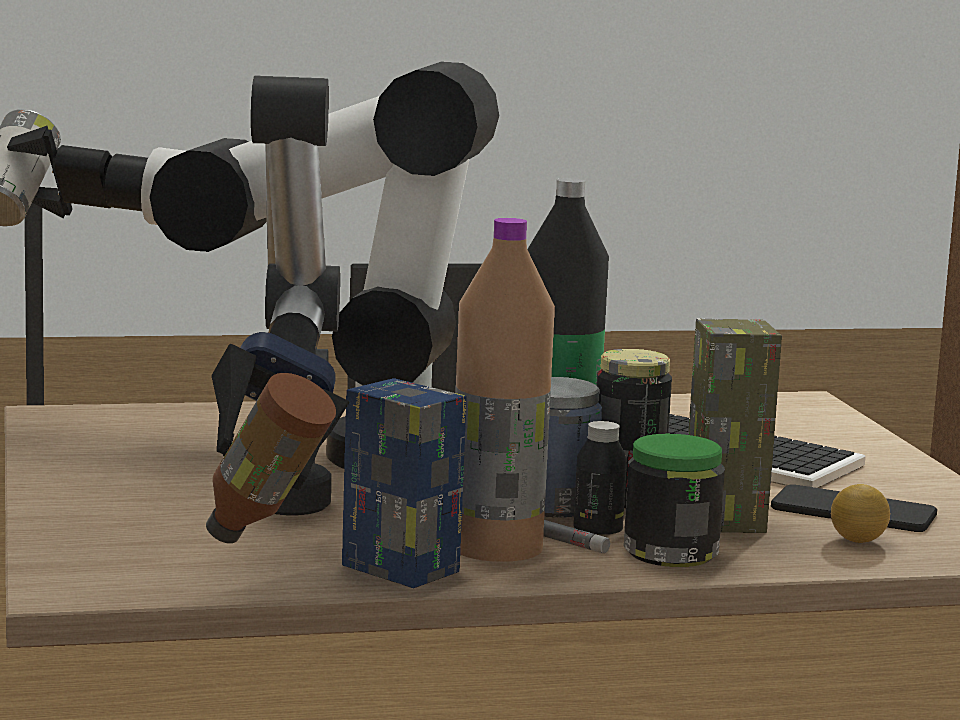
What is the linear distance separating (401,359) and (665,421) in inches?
11.11

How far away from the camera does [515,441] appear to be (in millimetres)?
1822

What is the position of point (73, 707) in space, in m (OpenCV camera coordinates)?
(-0.710, 0.607, 3.499)

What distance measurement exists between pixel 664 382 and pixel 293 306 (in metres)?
0.416

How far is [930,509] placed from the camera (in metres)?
2.034

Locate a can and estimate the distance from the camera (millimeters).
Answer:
(21, 165), 2145 millimeters

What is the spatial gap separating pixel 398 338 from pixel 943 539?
58.5cm

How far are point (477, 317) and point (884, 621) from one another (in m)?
2.495

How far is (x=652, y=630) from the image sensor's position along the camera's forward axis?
3.982m

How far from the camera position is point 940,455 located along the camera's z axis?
5.078 m

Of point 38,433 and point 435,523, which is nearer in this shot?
point 435,523

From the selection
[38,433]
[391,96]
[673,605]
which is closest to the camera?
[673,605]

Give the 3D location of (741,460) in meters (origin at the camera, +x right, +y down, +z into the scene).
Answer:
(0.254, 0.097, 1.943)

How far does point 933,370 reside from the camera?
633.5cm

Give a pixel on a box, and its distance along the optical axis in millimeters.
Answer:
(738, 412), 1931 millimeters

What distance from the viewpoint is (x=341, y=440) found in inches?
83.12

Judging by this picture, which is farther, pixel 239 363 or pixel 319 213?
pixel 319 213

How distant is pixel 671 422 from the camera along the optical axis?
7.534 ft

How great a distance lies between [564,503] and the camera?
1.976m
